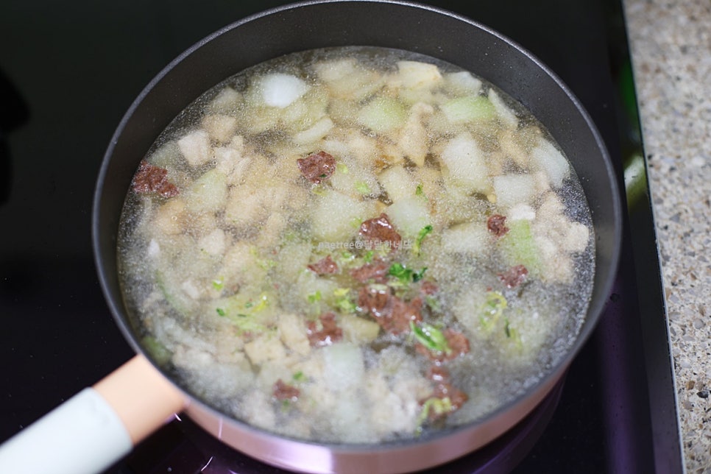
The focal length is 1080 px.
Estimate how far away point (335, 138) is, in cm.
54.5
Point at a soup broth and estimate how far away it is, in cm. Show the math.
Position in the image: (358, 249)
Endpoints: (118, 245), (593, 249)
Size in the image = √((593 - 118)² + (249 - 245)²) = 475 px
Real size ≈ 22.3 cm
Distance = focal length · real size / size in the image = 1080 · 22.3 / 475 = 50.7 cm
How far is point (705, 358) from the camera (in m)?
0.579
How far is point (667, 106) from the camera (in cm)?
66.9
